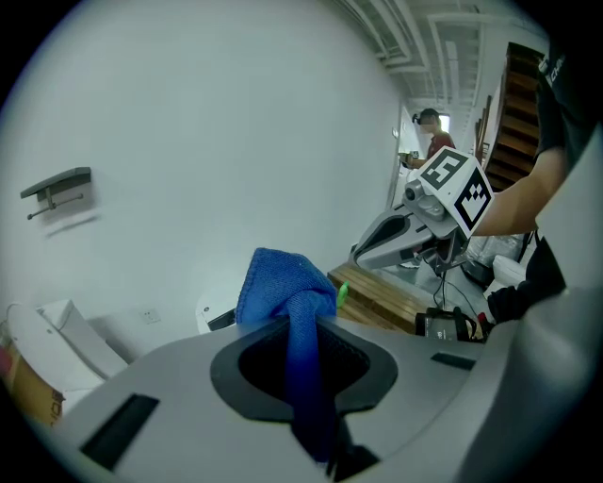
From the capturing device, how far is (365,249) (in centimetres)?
19.7

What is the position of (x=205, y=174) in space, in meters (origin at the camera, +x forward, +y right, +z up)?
(0.460, -0.373, 0.263)

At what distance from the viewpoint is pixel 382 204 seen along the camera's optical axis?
1.739 metres

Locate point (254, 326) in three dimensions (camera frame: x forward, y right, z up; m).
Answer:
(0.083, -0.031, -0.056)

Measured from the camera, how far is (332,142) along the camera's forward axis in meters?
0.817

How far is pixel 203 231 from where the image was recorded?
529 mm

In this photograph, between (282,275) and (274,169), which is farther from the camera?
(274,169)

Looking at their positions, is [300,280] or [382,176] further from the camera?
[382,176]

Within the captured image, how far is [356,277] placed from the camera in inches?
50.14

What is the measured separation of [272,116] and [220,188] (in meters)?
0.417

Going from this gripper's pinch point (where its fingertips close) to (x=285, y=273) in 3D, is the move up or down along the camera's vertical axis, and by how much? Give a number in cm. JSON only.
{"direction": "up", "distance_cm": 2.9}

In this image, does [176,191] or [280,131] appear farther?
[280,131]

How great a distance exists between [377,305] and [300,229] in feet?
2.757

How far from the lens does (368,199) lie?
55.32 inches

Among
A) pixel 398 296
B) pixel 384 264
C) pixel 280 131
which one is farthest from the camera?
pixel 398 296

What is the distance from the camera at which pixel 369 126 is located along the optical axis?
1024 mm

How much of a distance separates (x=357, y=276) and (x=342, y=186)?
829 millimetres

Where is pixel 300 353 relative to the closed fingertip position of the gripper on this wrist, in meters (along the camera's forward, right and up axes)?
(-0.019, -0.010, -0.030)

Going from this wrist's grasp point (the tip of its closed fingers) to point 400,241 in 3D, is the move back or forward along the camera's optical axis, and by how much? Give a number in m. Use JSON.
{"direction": "forward", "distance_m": 0.044}

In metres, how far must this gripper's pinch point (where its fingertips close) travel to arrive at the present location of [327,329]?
0.028

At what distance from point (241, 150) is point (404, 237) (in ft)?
2.129

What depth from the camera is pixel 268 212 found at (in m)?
0.709

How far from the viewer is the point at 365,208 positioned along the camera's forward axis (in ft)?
4.616

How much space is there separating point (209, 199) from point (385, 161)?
1.845 m

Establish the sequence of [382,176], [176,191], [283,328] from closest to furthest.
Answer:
[283,328] → [176,191] → [382,176]

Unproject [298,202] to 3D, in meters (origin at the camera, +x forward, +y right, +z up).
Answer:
(0.815, -0.023, 0.231)
